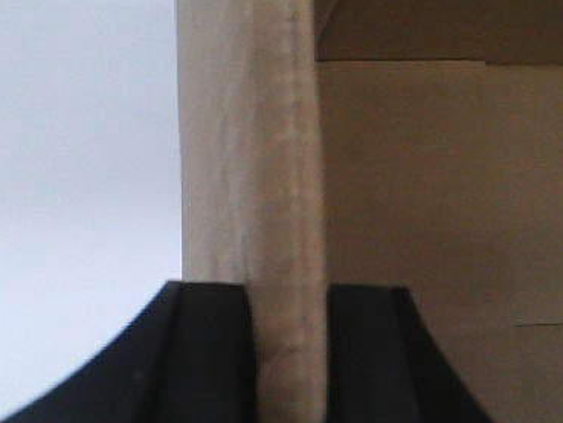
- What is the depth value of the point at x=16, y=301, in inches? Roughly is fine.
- about 18 inches
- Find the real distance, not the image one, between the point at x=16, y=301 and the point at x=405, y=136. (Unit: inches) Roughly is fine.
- about 10 inches
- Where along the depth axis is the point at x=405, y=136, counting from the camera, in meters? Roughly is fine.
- about 0.36 meters
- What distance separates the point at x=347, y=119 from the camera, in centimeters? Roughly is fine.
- about 36 centimeters
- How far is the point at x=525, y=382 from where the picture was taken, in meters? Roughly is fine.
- about 0.34 meters
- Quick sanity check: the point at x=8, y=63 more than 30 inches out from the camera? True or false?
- false
